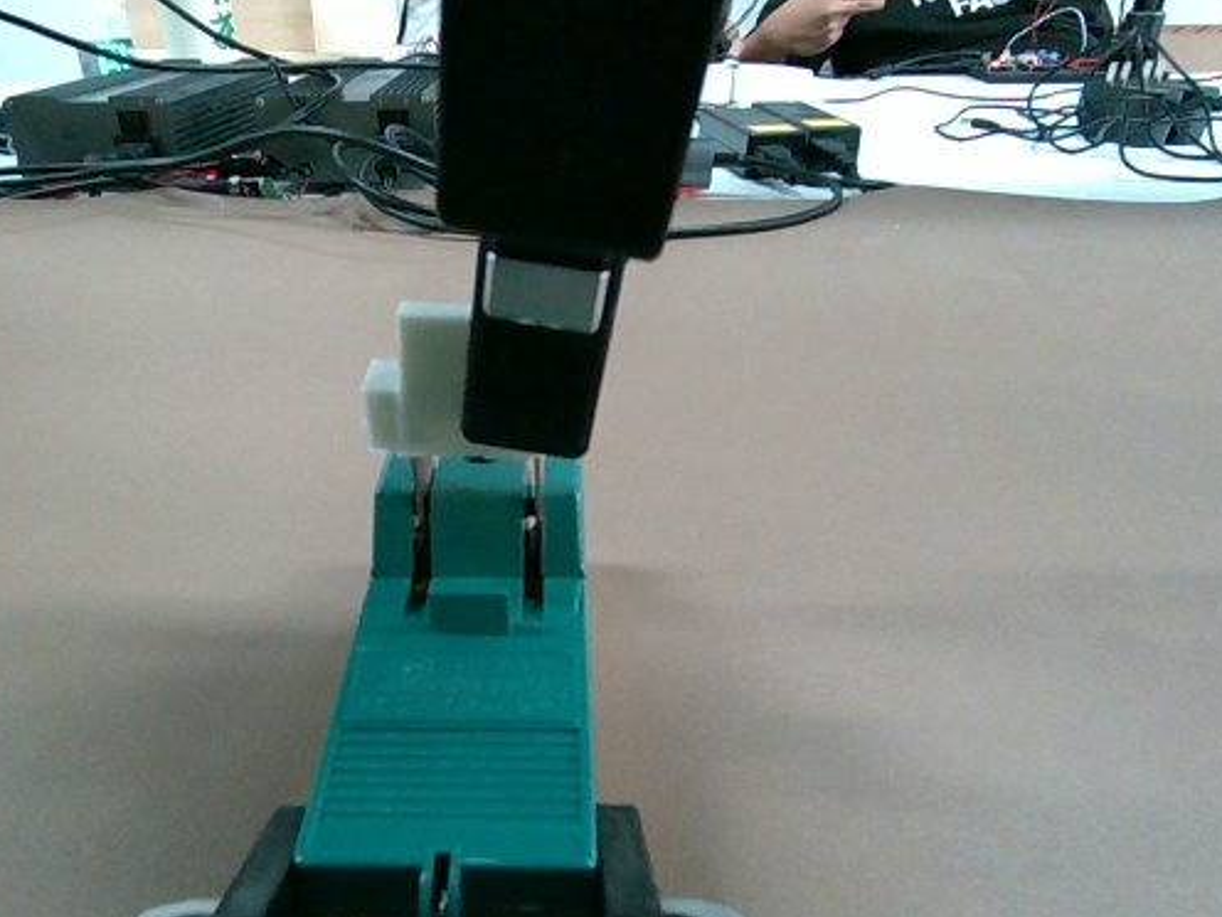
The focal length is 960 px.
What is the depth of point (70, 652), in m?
0.222
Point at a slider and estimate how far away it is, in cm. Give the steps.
Location: (407, 390)
Edges: (427, 303), (432, 454)
Size in the image = sqrt((432 - 427)**2 + (454 - 303)**2) = 151 px
Physical size ~ 2.7 cm
Distance from the camera = focal length * physical size / size in the image = 960 * 2.7 / 151 = 17.2 cm
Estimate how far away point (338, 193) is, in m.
0.619
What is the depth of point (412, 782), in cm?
14.5
